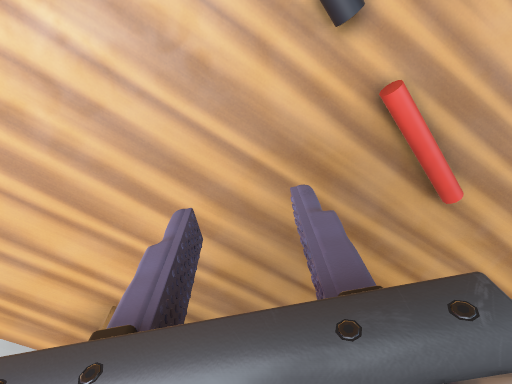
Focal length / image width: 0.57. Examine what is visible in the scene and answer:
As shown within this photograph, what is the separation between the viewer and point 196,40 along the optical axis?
0.692 ft

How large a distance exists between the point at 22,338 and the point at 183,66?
13.61 inches

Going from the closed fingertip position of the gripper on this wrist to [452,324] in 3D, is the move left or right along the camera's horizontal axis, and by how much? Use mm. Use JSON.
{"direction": "right", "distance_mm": 40}

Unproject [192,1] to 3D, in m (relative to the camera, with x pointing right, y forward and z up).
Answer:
(-0.043, 0.201, 0.128)

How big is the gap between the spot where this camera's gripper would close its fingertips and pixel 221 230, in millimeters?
135

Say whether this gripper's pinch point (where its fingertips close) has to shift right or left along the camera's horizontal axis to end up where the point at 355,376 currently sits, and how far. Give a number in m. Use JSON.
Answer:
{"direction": "right", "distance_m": 0.021}

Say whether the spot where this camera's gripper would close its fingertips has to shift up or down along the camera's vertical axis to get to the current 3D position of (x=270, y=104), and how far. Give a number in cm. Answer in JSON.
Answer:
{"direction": "up", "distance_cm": 7.9}

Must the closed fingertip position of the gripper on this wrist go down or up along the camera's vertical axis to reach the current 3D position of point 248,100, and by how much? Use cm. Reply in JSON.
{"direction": "up", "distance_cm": 8.2}

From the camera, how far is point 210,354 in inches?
2.24

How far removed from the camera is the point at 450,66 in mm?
228

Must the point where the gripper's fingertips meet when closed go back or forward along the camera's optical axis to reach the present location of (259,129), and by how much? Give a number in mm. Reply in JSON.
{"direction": "forward", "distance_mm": 89}

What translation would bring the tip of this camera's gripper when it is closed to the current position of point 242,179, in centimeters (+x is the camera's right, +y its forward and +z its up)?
(-0.6, 10.8, 2.2)

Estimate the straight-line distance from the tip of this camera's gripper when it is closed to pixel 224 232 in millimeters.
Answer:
136

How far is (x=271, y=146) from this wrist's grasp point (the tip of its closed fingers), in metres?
0.109

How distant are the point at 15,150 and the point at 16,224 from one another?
0.072 m

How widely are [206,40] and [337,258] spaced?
0.185 metres

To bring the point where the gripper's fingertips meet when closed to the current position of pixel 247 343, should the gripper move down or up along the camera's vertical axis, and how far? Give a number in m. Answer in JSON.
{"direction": "down", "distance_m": 0.018}

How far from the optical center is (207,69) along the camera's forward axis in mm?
220

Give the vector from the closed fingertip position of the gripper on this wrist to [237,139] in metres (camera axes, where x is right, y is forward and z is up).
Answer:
(-0.010, 0.092, 0.054)

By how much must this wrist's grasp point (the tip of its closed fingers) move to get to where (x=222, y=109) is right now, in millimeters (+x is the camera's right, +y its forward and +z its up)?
(-20, 81, 75)
